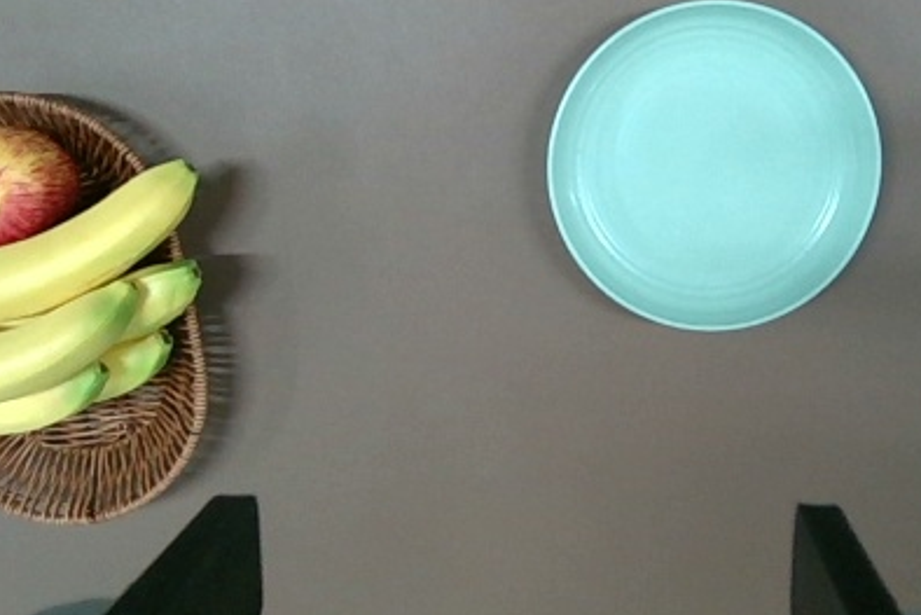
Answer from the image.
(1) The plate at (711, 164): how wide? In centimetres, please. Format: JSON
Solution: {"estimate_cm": 19.9}
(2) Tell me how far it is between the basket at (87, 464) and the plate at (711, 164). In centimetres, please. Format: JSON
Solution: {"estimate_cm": 45.4}
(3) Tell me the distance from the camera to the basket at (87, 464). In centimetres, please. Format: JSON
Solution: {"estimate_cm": 59.6}
